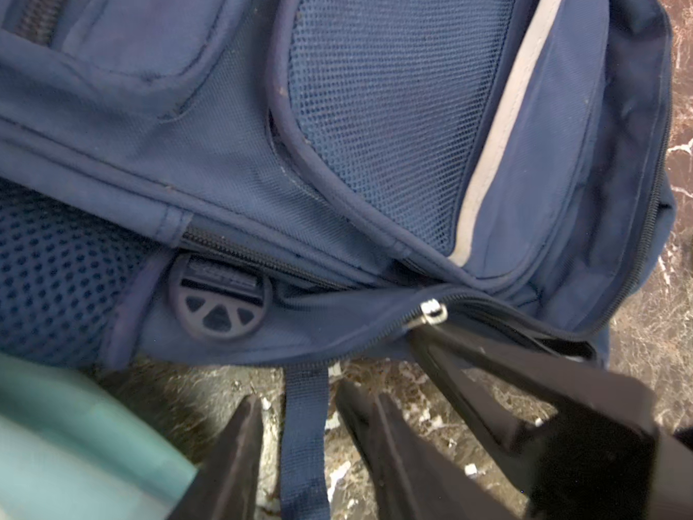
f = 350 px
How far off are the gripper fingertips from the strap located at column 304, row 503?
[A] 10.6 cm
[B] 5.6 cm
A
How much lateral travel brings the tool tip in line with the backpack located at column 301, row 129?
0.4 cm left.
Tell me whether the jaws would still fall short of the backpack located at column 301, row 129 once pushed 5 cm along their axis.
[A] No
[B] Yes
A
